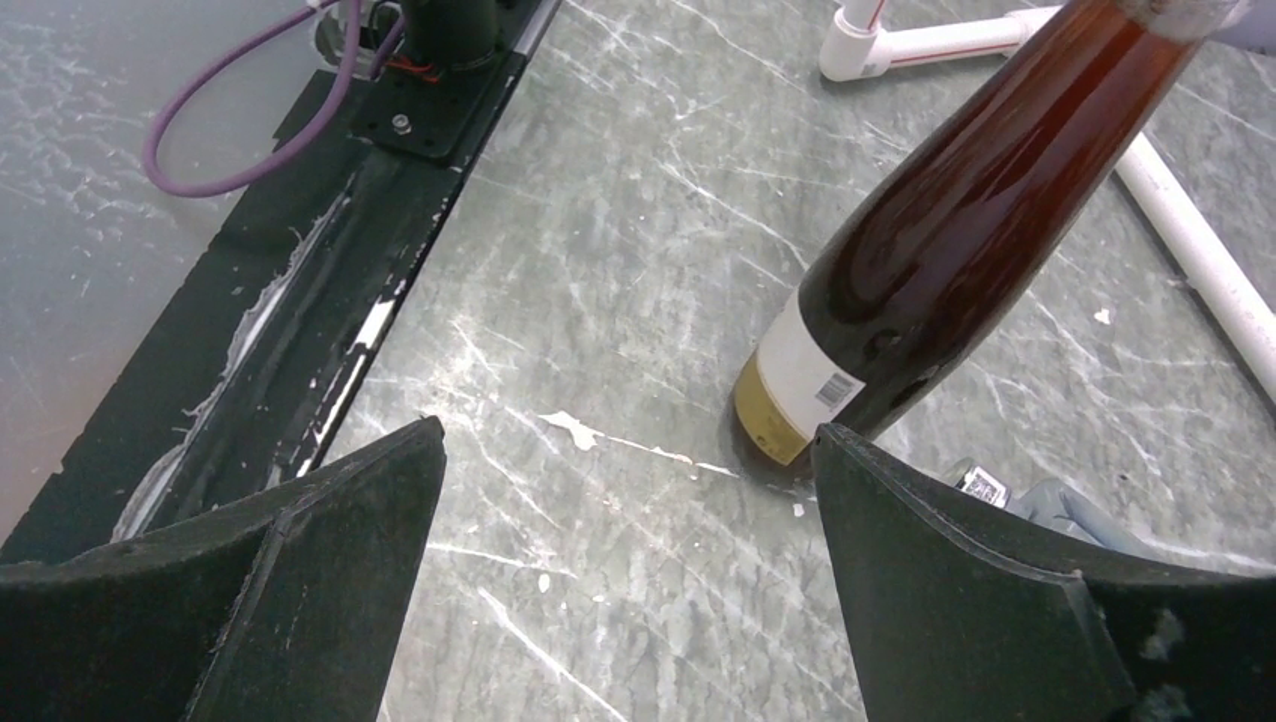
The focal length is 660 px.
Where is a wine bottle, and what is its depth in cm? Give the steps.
Position in the image: (927, 263)
Endpoints: (913, 153), (1040, 264)
Size in pixels = √((1040 − 913)² + (264 − 153)²) = 169 px
Real size ≈ 5.6 cm
Depth = focal length × real size ÷ size in pixels = 660 × 5.6 ÷ 169 = 21.9 cm
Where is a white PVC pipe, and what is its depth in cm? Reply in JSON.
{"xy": [1216, 277], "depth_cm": 42.9}
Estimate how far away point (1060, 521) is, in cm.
27.8
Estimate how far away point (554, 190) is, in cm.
43.4
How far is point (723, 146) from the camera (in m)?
0.464
